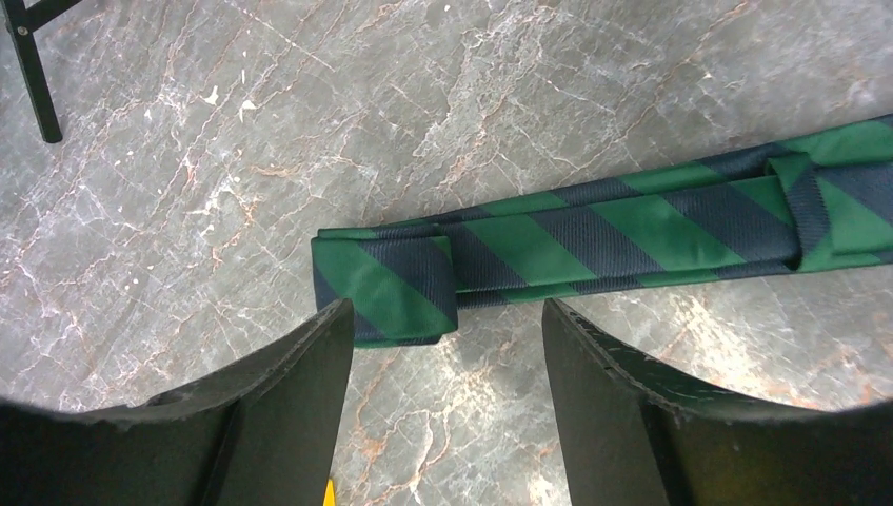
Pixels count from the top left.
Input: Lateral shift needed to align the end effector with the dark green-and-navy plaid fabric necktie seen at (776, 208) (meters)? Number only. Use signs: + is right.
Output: 0.132
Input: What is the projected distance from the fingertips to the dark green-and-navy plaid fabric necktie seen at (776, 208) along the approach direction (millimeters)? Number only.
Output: 48
